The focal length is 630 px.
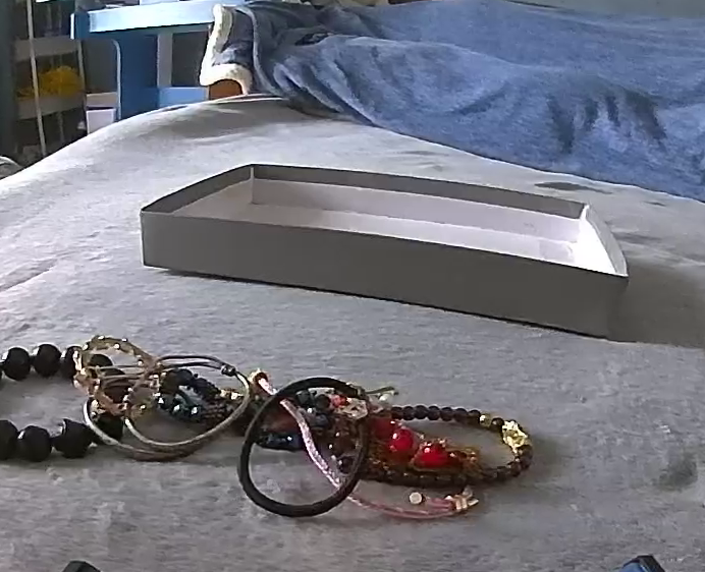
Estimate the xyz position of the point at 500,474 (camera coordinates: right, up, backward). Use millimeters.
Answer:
(52, -65, -208)

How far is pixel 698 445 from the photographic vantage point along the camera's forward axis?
0.24 m

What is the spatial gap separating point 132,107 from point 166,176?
159.4 centimetres

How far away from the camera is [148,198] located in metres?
0.57

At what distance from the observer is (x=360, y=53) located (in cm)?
120.1

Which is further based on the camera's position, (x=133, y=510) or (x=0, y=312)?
(x=0, y=312)

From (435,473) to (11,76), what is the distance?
236.9 centimetres

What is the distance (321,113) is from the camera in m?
1.22

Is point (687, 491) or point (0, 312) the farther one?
point (0, 312)

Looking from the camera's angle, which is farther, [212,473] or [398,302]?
[398,302]

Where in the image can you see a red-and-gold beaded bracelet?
[445, 447]

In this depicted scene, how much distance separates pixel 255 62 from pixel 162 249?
938mm

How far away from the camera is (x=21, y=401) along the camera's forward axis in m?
0.24

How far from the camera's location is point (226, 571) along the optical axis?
0.16 m

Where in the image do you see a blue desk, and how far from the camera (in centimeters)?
(160, 24), 168.0 centimeters

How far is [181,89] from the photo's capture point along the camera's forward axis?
206.5 centimetres

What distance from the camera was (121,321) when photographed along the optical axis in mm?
317

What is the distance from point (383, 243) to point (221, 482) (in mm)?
184

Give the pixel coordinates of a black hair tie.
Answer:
(308, 457)

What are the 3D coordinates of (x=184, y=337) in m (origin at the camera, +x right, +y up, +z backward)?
(-0.083, -0.024, -0.303)
